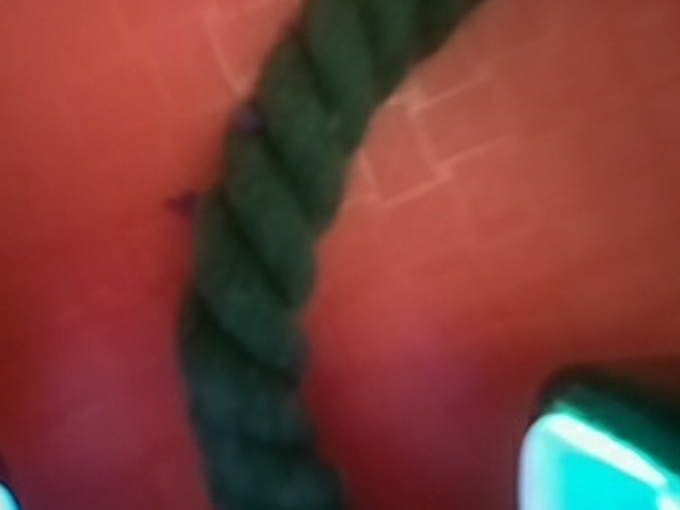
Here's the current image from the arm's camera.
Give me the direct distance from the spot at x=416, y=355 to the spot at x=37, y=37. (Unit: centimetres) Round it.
7 cm
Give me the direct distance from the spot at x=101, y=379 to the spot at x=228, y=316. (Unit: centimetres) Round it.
2 cm
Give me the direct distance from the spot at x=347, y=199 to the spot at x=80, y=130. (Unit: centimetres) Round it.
4 cm
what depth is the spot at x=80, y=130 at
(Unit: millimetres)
86 mm
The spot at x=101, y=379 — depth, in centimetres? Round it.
9 cm
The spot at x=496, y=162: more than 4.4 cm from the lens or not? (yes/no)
yes
